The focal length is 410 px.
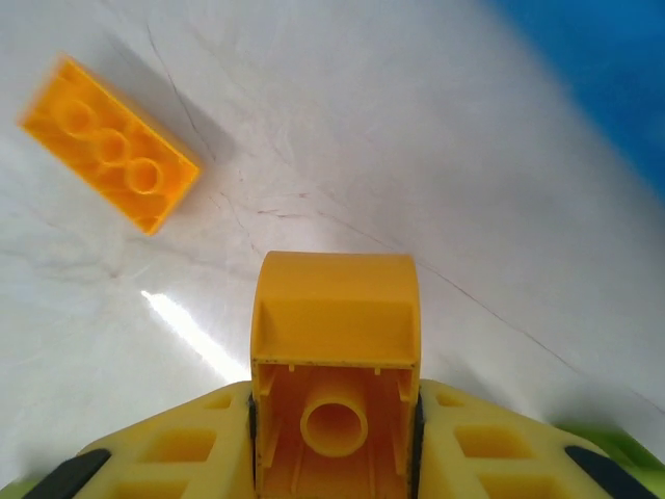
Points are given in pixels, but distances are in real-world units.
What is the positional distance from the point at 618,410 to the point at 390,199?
125 millimetres

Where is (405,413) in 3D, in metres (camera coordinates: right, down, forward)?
(0.015, 0.030, 0.076)

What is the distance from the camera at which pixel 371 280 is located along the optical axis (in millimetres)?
80

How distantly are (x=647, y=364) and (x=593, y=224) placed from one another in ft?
0.20

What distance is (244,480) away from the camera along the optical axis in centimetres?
7.4

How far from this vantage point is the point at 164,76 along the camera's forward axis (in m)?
0.16

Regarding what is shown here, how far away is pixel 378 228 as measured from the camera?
0.16 metres

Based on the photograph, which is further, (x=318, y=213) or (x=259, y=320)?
(x=318, y=213)

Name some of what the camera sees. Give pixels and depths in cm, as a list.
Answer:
- yellow-orange brick [335, 343]: 7.6 cm

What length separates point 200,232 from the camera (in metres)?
0.17

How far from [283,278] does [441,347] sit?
105 millimetres

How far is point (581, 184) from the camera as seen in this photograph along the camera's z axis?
0.15 meters

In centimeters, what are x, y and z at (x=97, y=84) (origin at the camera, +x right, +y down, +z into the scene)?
(-8.1, -5.8, 14.1)

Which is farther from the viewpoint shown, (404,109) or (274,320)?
(404,109)

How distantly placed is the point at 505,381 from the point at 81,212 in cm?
18.9

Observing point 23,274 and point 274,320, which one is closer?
point 274,320

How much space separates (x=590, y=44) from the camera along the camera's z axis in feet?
0.48

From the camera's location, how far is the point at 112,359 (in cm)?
17.8
